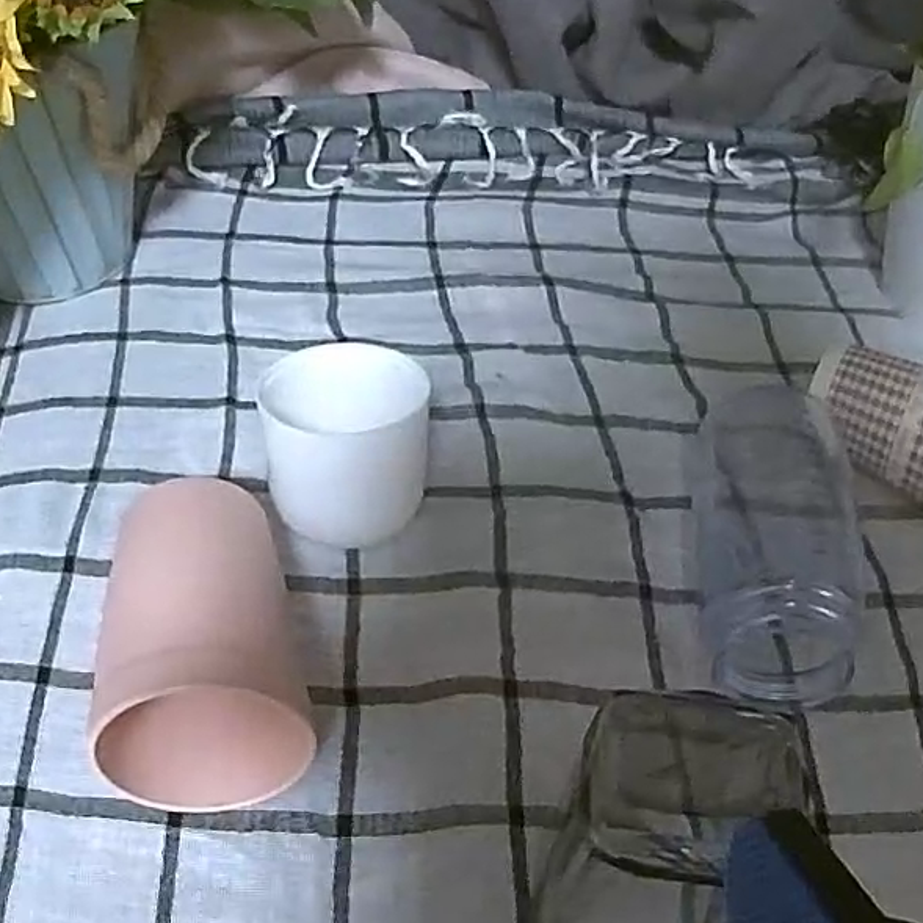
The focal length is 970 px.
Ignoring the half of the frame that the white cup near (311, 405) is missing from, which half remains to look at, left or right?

Left.

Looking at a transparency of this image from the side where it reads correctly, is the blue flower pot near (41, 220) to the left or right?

Left.

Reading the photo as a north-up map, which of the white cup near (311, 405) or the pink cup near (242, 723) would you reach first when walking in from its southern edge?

The pink cup.

